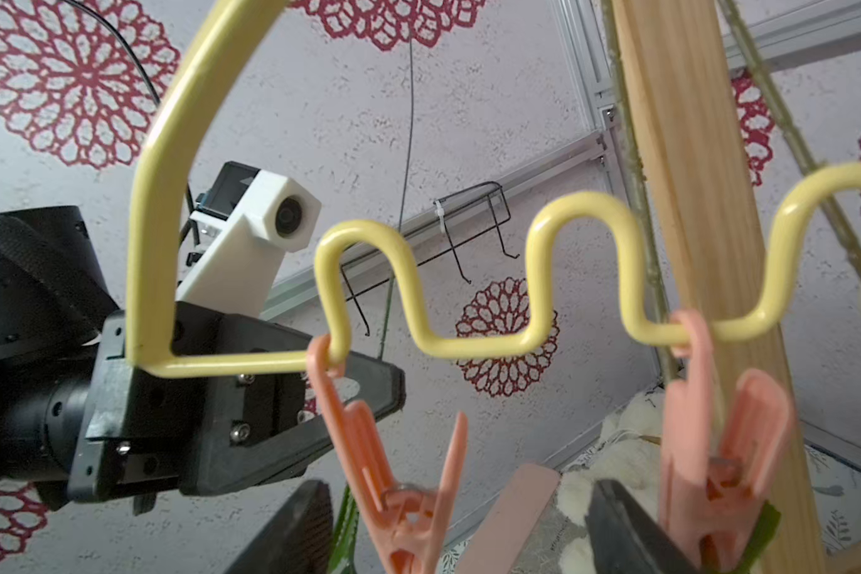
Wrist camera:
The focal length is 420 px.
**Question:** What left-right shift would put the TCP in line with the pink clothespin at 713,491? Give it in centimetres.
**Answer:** Best guess: 6.4 cm right.

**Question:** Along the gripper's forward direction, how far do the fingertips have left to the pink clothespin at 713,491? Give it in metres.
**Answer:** 0.010 m or so.

